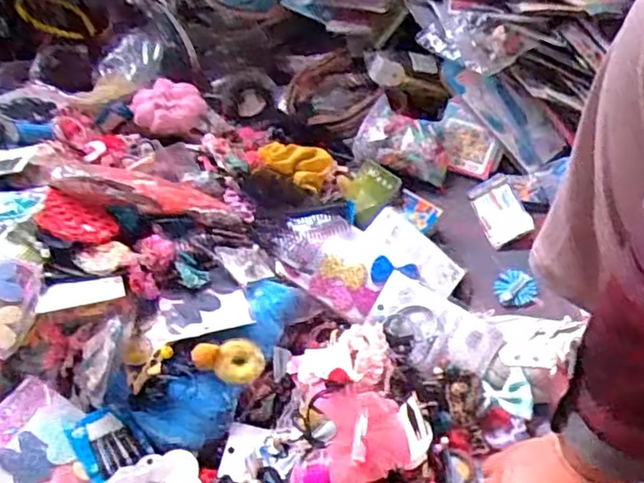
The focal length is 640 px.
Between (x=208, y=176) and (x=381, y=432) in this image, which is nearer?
(x=381, y=432)

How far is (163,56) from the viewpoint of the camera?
3.515 ft

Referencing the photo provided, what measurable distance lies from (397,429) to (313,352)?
0.14m

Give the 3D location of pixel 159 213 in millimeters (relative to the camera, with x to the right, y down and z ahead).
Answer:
(-187, -32, 729)

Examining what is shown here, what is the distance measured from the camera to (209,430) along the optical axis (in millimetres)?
648

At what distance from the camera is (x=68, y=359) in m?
0.66

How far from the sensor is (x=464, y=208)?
2.842 feet

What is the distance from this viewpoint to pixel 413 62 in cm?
95.4

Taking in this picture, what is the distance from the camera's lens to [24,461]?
58.3 cm

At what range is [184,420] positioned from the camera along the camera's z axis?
640 mm

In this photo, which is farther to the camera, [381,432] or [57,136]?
[57,136]

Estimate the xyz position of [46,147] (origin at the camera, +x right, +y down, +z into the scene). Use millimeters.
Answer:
(-342, -117, 792)

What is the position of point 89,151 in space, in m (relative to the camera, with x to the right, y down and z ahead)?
(-0.296, -0.115, 0.810)

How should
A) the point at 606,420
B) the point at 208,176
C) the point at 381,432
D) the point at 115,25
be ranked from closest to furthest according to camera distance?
the point at 606,420, the point at 381,432, the point at 208,176, the point at 115,25

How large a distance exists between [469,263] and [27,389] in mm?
523

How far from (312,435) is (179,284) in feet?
0.72

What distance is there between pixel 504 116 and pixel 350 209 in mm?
278

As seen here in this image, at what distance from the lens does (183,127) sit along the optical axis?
0.92 meters

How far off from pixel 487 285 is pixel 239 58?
609 millimetres

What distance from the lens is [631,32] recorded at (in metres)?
0.39

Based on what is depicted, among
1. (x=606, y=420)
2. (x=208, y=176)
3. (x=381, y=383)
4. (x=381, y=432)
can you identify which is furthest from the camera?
(x=208, y=176)

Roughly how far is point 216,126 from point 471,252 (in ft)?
1.47
